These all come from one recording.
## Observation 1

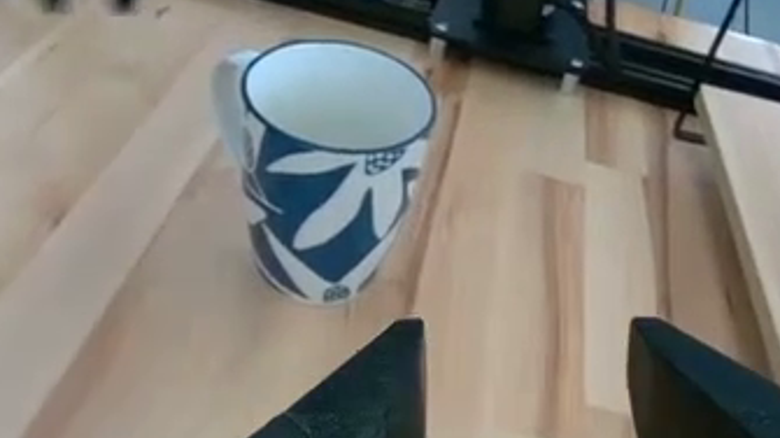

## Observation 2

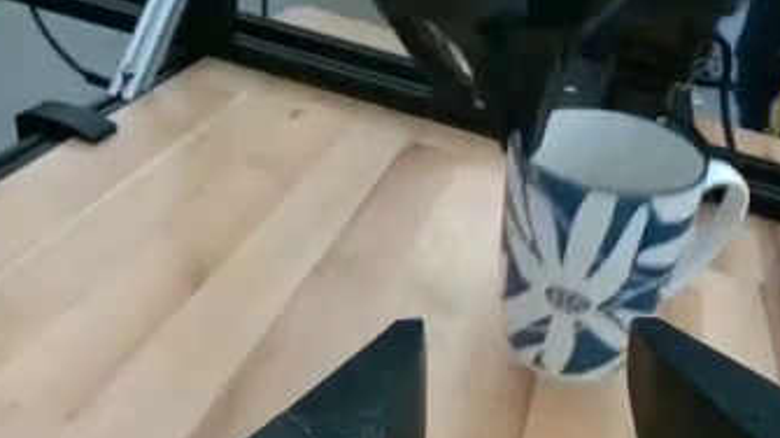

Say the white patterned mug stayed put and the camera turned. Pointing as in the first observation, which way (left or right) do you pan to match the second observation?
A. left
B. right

A. left

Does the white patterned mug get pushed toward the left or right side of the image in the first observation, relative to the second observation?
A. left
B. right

A. left

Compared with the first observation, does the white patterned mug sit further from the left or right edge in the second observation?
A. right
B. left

B. left

